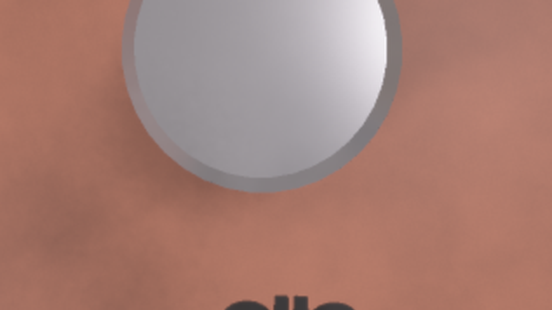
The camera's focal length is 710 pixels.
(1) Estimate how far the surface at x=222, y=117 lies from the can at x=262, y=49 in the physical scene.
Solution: roughly 0.018 meters
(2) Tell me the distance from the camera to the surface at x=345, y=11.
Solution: roughly 0.163 meters
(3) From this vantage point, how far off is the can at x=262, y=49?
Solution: roughly 0.165 meters
